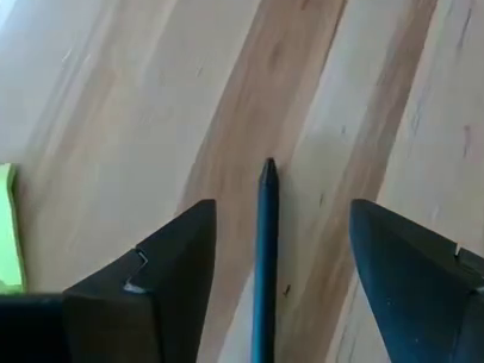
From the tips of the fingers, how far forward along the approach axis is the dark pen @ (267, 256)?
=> Measured along the approach axis, the fingertips are short of the dark pen @ (267, 256) by 2.1 in.
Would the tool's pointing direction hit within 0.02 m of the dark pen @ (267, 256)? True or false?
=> False
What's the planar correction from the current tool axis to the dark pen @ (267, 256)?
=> To center the dark pen @ (267, 256) on the tool axis, the gripper moves 0.2 in left and 2.0 in down.
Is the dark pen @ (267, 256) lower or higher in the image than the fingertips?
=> The dark pen @ (267, 256) is lower in the image.
